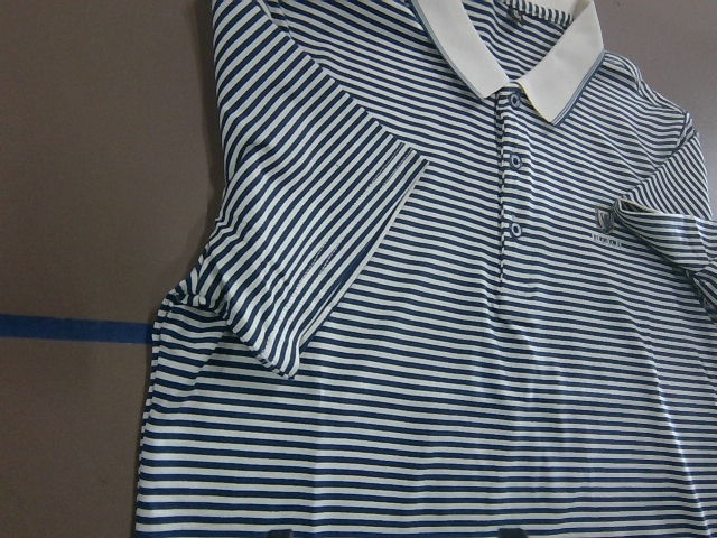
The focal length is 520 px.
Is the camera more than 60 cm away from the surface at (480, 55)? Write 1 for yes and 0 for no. 0
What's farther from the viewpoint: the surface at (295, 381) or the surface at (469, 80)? The surface at (469, 80), by depth.
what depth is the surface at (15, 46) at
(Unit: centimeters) Roughly 25.1 cm.
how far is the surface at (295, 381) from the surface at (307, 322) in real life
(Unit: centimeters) They're about 3.2 cm apart.
